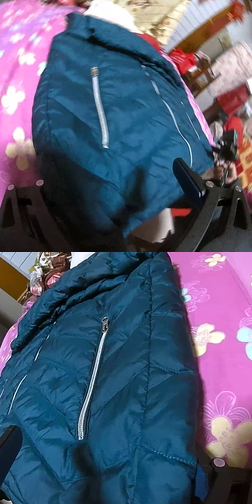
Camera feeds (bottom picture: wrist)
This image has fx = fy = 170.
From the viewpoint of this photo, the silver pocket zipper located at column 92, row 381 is 17 cm away.
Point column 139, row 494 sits 8 cm from the camera.
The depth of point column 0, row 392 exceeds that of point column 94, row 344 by 16 cm.
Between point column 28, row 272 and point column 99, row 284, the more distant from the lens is point column 28, row 272.
